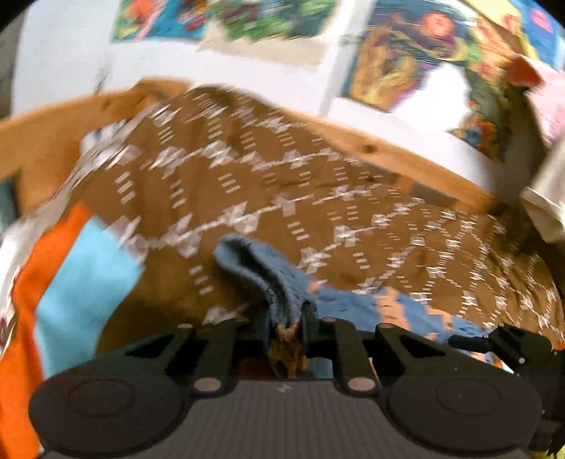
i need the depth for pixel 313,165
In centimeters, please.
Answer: 37.8 cm
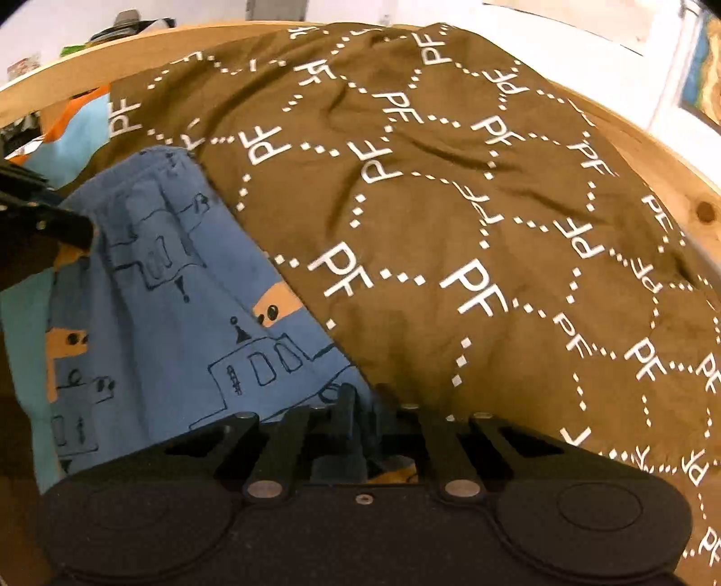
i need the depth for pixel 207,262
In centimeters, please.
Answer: 17.0 cm
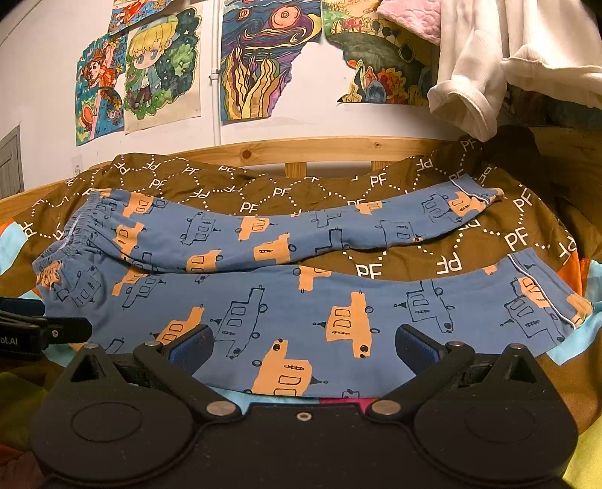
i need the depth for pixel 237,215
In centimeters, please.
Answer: 49.7 cm
